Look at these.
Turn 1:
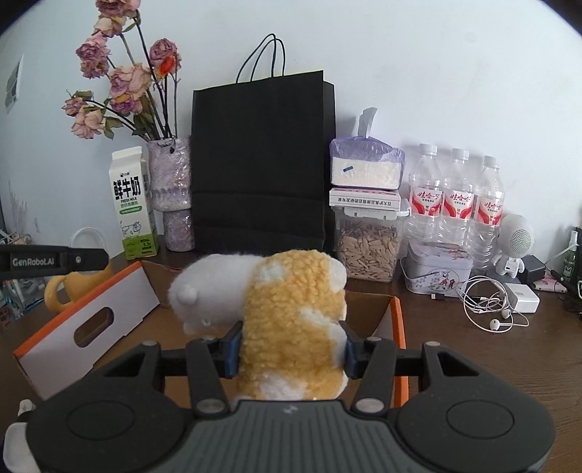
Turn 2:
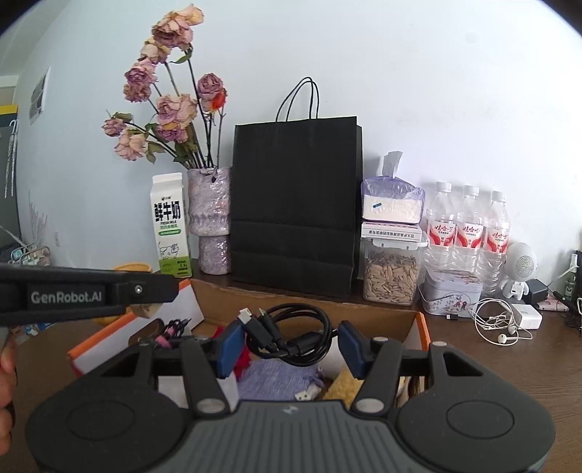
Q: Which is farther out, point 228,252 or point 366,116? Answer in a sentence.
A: When point 228,252 and point 366,116 are compared by camera distance, the farther is point 228,252.
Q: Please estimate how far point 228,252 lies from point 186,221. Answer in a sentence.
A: Point 228,252 and point 186,221 are 118 millimetres apart.
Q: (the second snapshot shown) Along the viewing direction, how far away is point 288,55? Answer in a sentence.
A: Relative to the camera, point 288,55 sits at a depth of 487 millimetres.
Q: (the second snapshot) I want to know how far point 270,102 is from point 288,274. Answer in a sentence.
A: The vector from point 270,102 to point 288,274 has a length of 390 millimetres.
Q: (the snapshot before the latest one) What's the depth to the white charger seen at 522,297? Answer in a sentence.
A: Relative to the camera, the white charger seen at 522,297 sits at a depth of 307 millimetres.
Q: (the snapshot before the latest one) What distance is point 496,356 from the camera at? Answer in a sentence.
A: Seen from the camera, point 496,356 lies at a depth of 244 millimetres.
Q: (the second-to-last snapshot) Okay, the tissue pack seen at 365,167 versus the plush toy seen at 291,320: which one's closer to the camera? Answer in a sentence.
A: Of the tissue pack seen at 365,167 and the plush toy seen at 291,320, the shallower in depth is the plush toy.
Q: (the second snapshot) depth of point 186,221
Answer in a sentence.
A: By my estimate, point 186,221 is 566 millimetres from the camera.
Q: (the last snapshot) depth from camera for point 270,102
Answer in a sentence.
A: The distance between the lens and point 270,102 is 540 millimetres.
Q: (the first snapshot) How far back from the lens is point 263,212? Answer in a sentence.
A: The camera sees point 263,212 at a depth of 442 millimetres.
